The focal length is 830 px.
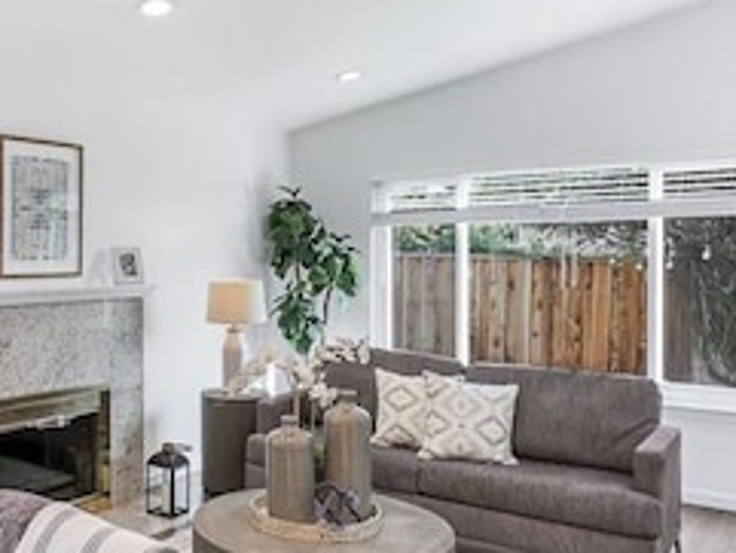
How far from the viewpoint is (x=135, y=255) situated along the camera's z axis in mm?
4888

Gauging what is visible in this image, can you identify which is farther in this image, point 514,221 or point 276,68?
point 514,221

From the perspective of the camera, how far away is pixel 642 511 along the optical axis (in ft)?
12.6

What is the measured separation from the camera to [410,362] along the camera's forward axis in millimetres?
4858

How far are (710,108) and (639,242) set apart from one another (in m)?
0.86

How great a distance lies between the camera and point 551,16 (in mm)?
4931

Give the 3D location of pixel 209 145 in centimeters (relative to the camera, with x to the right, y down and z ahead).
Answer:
(-112, -91, 560)

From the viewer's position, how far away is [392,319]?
21.0ft

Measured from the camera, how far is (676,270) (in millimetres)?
5557

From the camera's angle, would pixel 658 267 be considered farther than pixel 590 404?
Yes

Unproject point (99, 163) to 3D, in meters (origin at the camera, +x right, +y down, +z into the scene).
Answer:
(-1.59, -0.67, 4.63)

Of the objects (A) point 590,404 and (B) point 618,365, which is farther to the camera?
(B) point 618,365

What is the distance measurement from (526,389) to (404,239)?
2.05 metres

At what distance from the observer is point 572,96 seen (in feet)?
18.5

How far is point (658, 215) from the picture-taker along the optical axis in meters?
5.53

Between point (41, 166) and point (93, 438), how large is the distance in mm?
1600

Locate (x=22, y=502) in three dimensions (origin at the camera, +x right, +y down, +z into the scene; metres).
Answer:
(-0.81, 0.53, 1.82)

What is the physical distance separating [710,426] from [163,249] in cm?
336

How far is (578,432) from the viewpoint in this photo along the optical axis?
14.3ft

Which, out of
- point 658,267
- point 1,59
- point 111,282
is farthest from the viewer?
point 658,267

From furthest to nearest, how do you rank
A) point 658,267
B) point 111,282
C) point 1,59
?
point 658,267
point 111,282
point 1,59

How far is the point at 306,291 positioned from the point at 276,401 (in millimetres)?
1639

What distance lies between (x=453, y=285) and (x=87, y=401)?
278cm
